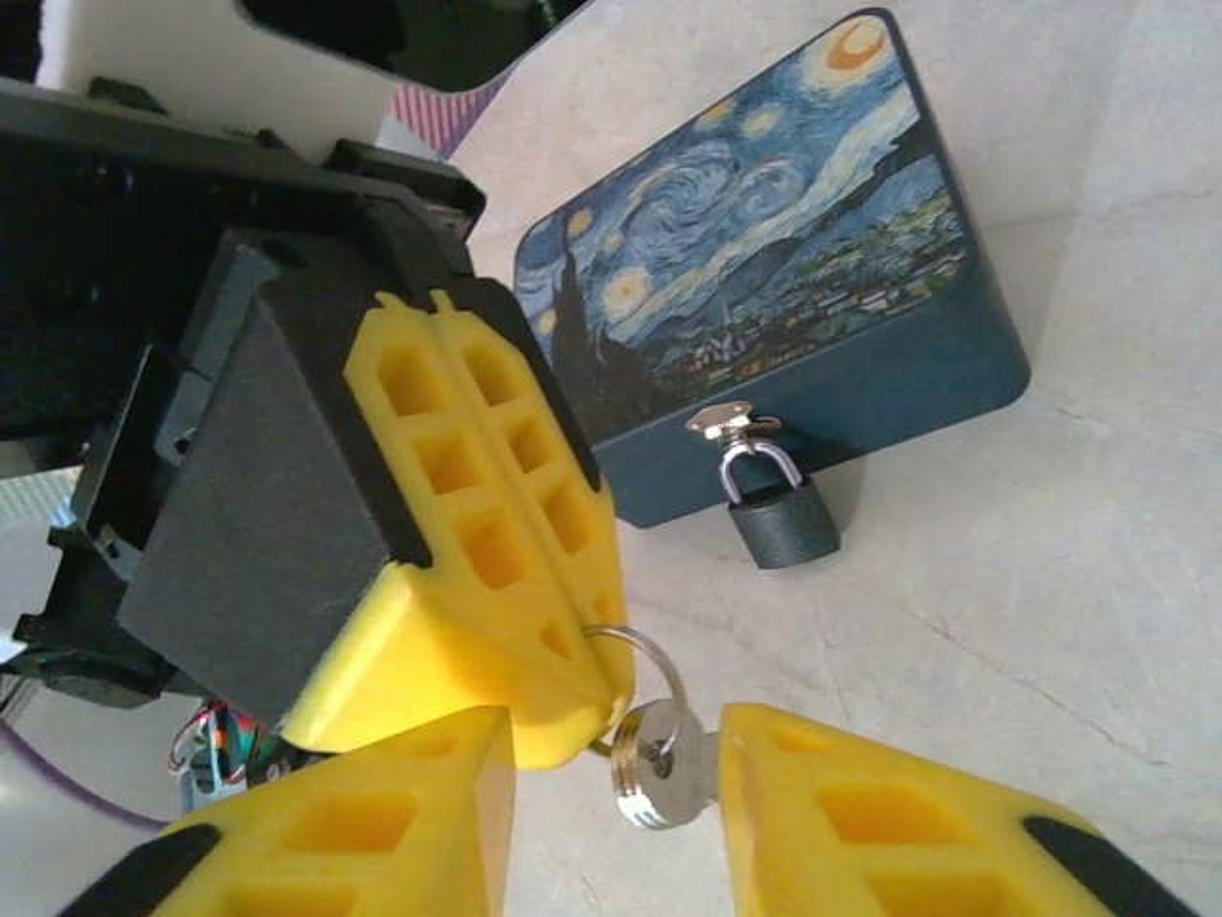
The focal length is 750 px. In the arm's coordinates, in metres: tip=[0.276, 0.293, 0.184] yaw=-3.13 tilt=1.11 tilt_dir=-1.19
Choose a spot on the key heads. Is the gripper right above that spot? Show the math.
Key heads: pixel (659, 768)
Spot straight below the gripper: (679, 759)
Gap right in the picture ~ -0.003 m
Gap up in the picture ~ -0.001 m
Picture right, in the arm's axes = (cos(yaw), sin(yaw)) = (cos(-3.13), sin(-3.13)) = (-1.000, -0.012)
Picture up, in the arm's axes = (-sin(yaw), cos(yaw)) = (0.012, -1.000)
Move = gap right * picture right + gap up * picture up = -0.003 * (-1.000, -0.012) + (-0.001) * (0.012, -1.000) = (0.003, 0.001) m
Goal = tip + move = (0.276, 0.293) + (0.003, 0.001) = (0.279, 0.294) m
Distance to move = sqrt(0.003**2 + 0.001**2) = 0.003 m
Lined up (within 0.02 m)? 0.003 < 0.02, so yes
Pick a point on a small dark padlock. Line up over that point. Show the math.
Small dark padlock: pixel (779, 512)
Spot straight below the gripper: (679, 759)
Gap right in the picture ~ -0.033 m (as if seen from straight overhead; perspective puts the point's pixel right of the landing spot)
Gap up in the picture ~ 0.099 m
Picture right, in the arm's axes = (cos(yaw), sin(yaw)) = (cos(-3.13), sin(-3.13)) = (-1.000, -0.012)
Picture up, in the arm's axes = (-sin(yaw), cos(yaw)) = (0.012, -1.000)
Move = gap right * picture right + gap up * picture up = -0.033 * (-1.000, -0.012) + 0.099 * (0.012, -1.000) = (0.034, -0.099) m
Goal = tip + move = (0.276, 0.293) + (0.034, -0.099) = (0.310, 0.194) m
Distance to move = sqrt(0.034**2 + (-0.099)**2) = 0.105 m
Lined up before the move (within 0.02 m)? 0.105 >= 0.02, so no
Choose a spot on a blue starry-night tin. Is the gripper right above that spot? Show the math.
Blue starry-night tin: pixel (783, 287)
Spot straight below the gripper: (679, 759)
Gap right in the picture ~ 0.000 m
Gap up in the picture ~ 0.146 m
Picture right, in the arm's axes = (cos(yaw), sin(yaw)) = (cos(-3.13), sin(-3.13)) = (-1.000, -0.012)
Picture up, in the arm's axes = (-sin(yaw), cos(yaw)) = (0.012, -1.000)
Move = gap right * picture right + gap up * picture up = 0.000 * (-1.000, -0.012) + 0.146 * (0.012, -1.000) = (0.002, -0.146) m
Goal = tip + move = (0.276, 0.293) + (0.002, -0.146) = (0.278, 0.147) m
Distance to move = sqrt(0.002**2 + (-0.146)**2) = 0.146 m
Lined up (within 0.02 m)? 0.146 >= 0.02, so no
